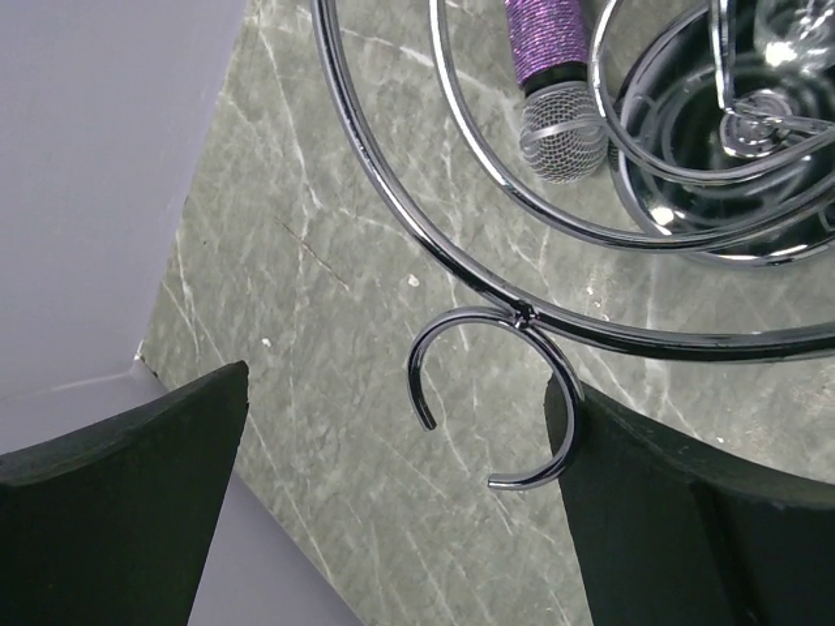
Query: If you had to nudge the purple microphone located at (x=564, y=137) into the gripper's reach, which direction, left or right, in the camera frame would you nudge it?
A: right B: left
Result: B
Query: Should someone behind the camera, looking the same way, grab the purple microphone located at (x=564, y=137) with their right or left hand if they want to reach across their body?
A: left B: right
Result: A
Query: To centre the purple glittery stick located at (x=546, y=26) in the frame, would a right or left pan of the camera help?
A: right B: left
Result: A
